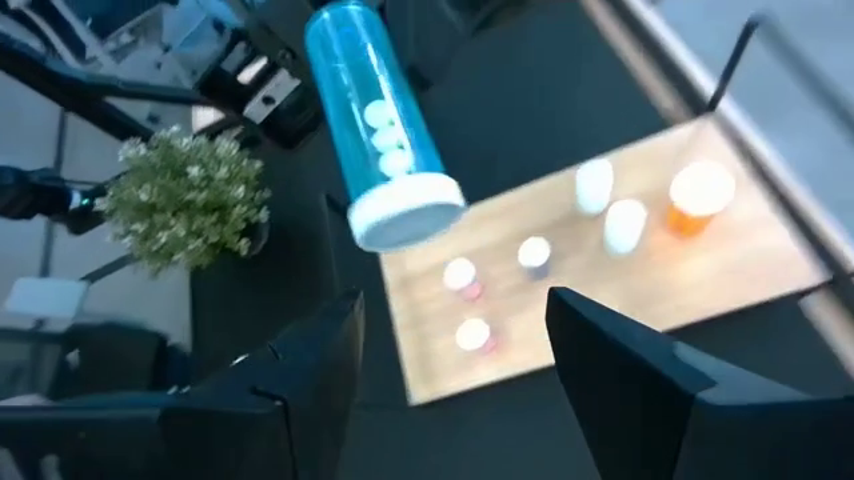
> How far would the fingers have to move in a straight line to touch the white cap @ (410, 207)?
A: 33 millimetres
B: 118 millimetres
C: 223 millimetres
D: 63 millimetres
A
